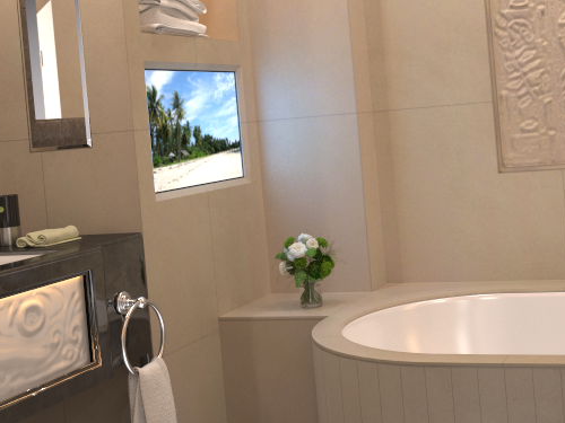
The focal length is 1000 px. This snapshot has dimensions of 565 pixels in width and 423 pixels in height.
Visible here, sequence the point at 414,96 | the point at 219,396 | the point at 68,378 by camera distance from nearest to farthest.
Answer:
1. the point at 68,378
2. the point at 219,396
3. the point at 414,96

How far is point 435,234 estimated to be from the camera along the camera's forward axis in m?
3.40

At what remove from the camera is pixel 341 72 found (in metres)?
3.32

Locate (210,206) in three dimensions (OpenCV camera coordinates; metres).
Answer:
(-0.22, -0.02, 3.16)

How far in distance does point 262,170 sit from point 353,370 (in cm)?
114

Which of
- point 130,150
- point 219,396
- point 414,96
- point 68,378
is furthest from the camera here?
point 414,96

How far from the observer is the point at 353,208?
3.36 m

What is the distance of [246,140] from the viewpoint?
340 centimetres

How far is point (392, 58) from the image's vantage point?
3392mm

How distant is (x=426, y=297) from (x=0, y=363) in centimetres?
141

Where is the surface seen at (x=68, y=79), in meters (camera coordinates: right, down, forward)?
(-0.60, -0.37, 2.85)

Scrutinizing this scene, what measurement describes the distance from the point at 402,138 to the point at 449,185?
23 cm

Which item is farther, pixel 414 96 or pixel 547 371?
pixel 414 96

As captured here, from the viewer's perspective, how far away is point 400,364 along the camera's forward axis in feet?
7.84

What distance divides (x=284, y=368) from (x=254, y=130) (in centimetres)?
84

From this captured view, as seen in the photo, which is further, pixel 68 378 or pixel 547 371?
pixel 68 378

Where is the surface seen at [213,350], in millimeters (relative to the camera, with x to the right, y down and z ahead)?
(-210, 423, 3141)

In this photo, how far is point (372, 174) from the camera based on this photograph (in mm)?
3416

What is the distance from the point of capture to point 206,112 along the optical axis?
3.19 meters

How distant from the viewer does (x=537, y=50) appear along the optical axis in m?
3.21

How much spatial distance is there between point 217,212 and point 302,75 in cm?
57

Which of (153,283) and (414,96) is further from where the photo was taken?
(414,96)

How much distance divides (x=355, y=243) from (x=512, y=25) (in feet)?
2.94
